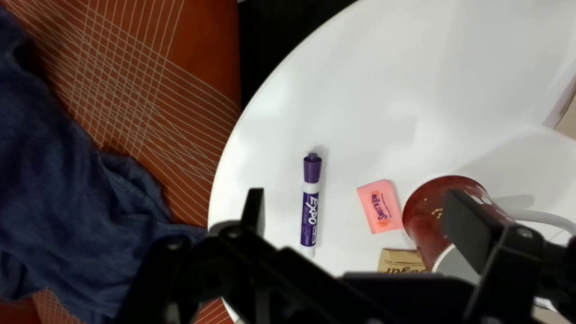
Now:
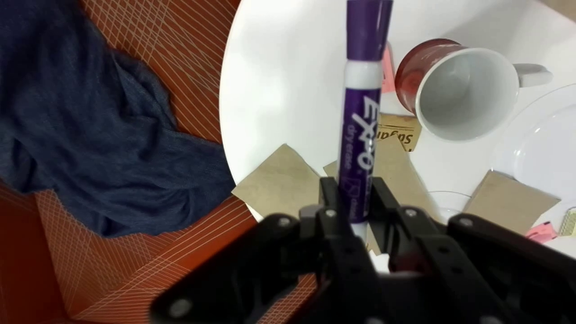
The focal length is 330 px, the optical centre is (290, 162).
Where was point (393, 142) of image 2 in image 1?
hidden
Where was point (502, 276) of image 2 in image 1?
on the gripper
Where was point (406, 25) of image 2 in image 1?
[411, 165]
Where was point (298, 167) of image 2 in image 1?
hidden
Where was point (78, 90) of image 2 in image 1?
[66, 195]
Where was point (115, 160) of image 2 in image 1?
[109, 260]
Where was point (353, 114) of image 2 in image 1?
moved
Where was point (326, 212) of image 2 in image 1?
on the gripper
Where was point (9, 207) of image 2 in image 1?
[2, 310]
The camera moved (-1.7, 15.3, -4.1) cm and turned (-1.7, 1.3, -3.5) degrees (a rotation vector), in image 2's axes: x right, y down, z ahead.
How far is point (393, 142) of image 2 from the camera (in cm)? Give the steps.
In image 1: hidden, so can't triangulate
Estimated depth ~ 42.5 cm
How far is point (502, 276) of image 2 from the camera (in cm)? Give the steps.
In image 1: it moves with the camera, so can't triangulate
Estimated depth ~ 10.7 cm
